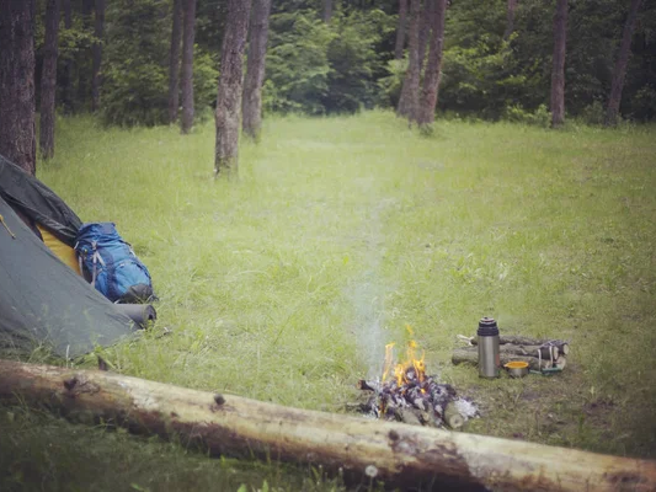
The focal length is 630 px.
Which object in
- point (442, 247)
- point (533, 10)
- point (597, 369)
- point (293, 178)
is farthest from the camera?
point (533, 10)

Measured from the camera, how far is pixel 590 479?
10.4 feet

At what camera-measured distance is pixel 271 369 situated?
5.50 meters

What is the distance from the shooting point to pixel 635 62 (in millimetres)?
25140

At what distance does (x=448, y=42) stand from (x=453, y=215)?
2459cm

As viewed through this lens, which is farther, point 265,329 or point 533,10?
point 533,10

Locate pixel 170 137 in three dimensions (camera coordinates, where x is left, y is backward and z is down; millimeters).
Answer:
(5478, -21847, -3786)

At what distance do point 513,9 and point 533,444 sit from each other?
3076 centimetres

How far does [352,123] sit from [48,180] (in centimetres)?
1890

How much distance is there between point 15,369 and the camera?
4.35 m

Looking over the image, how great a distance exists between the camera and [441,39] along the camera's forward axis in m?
21.9

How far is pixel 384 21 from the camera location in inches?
1610

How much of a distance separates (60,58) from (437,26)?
20650 mm

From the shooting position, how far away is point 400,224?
10708mm

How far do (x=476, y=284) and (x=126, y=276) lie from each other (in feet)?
13.5

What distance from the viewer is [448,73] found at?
31183 millimetres

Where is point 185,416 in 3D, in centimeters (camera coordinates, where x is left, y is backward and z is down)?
(88, -388, 105)

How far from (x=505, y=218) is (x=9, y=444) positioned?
8734mm

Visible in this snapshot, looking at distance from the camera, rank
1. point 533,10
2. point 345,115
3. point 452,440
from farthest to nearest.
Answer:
point 345,115 → point 533,10 → point 452,440

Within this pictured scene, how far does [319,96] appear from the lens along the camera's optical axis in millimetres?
37187

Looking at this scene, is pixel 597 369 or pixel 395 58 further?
pixel 395 58

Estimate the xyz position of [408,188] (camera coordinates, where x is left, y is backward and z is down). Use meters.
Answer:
(-1.71, -13.57, -1.22)

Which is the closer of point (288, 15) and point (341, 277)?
point (341, 277)
